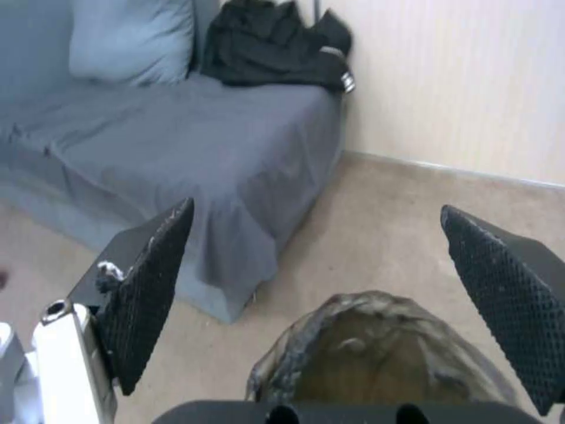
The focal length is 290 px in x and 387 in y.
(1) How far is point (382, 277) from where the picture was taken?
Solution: 72.8 centimeters
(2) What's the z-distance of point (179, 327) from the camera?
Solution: 69.1 centimeters
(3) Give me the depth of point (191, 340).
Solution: 66.5 centimeters
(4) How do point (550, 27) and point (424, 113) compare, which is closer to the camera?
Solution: Point (550, 27)
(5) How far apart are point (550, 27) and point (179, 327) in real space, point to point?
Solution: 111.6 centimeters
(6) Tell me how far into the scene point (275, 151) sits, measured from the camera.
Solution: 63.3 centimeters
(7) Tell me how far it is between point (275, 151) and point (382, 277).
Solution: 35.9 centimeters
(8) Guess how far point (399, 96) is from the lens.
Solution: 100.8 centimeters
